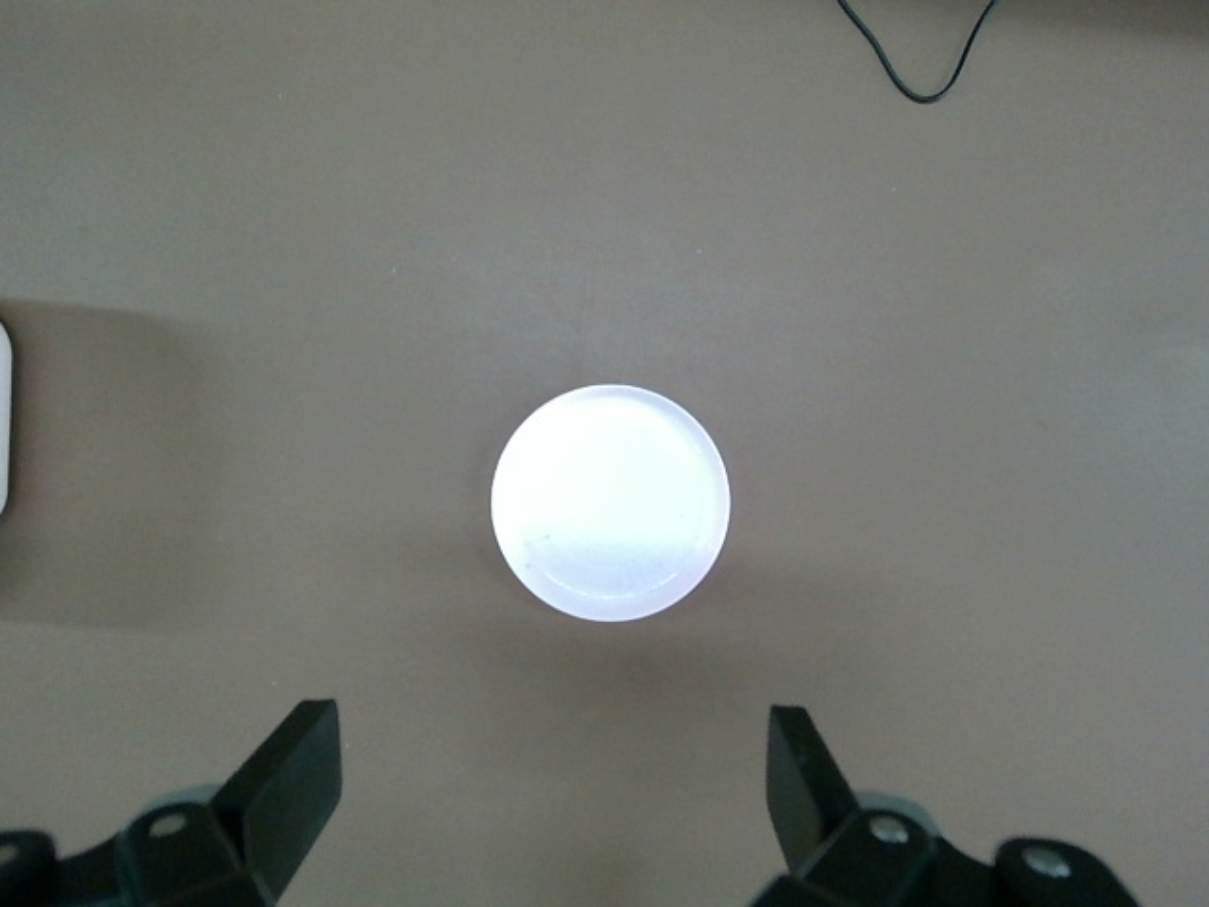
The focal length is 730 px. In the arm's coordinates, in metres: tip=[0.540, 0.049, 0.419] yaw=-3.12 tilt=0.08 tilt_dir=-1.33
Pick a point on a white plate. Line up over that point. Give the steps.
White plate: pixel (611, 492)
Where the gripper would land: (600, 513)
Error right in the picture ≈ 0.008 m
Error up in the picture ≈ 0.017 m
Picture right, in the arm's axes = (cos(yaw), sin(yaw)) = (cos(-3.12), sin(-3.12)) = (-1.000, -0.022)
Picture up, in the arm's axes = (-sin(yaw), cos(yaw)) = (0.022, -1.000)
Move = error right · picture right + error up · picture up = 0.008 · (-1.000, -0.022) + 0.017 · (0.022, -1.000) = (-0.008, -0.017) m
Target = tip + move = (0.540, 0.049) + (-0.008, -0.017) = (0.532, 0.032) m
Length of the move = √((-0.008)² + (-0.017)²) = 0.019 m
Already lined up (within 0.02 m)? 0.019 < 0.02, so yes
